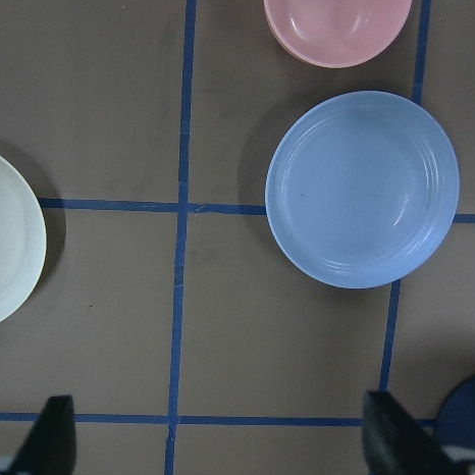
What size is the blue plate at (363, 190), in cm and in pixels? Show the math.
True size ≈ 19.8 cm
Opposite edges: (318, 278), (407, 100)
Size in the image = √((407 − 318)² + (278 − 100)²) = 199 px
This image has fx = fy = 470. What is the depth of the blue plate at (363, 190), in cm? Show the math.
Depth = focal length × true size / size in the image = 470 × 19.8 / 199 = 46.8 cm
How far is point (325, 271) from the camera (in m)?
0.501
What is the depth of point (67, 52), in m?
0.472
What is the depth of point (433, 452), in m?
0.112
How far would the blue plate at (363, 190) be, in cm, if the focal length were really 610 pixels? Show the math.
Depth = focal length × true size / size in the image = 610 × 19.8 / 199 = 60.7 cm
